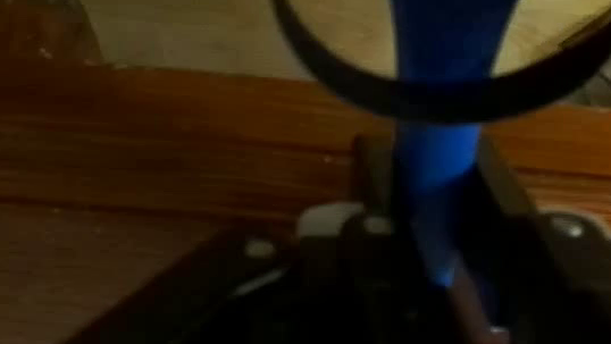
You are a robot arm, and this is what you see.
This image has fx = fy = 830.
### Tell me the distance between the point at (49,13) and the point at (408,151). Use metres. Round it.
Approximately 0.13 m

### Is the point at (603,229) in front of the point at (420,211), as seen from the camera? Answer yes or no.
Yes

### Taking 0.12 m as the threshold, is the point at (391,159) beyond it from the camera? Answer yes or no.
Yes

